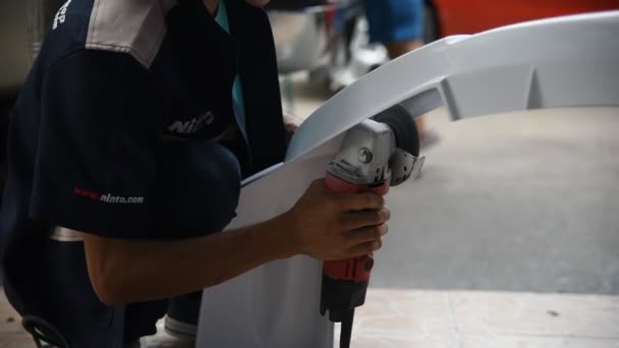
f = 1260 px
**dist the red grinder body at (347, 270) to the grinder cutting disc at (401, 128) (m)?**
It's about 0.212 m.

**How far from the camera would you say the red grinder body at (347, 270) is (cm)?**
The depth is 176.4 cm.

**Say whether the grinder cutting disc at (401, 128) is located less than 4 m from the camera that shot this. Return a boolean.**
true

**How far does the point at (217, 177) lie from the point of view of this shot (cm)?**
Depth: 179.9 cm.

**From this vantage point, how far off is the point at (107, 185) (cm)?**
It's about 161.3 cm away.

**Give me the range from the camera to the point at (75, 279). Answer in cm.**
It's 181.2 cm away.

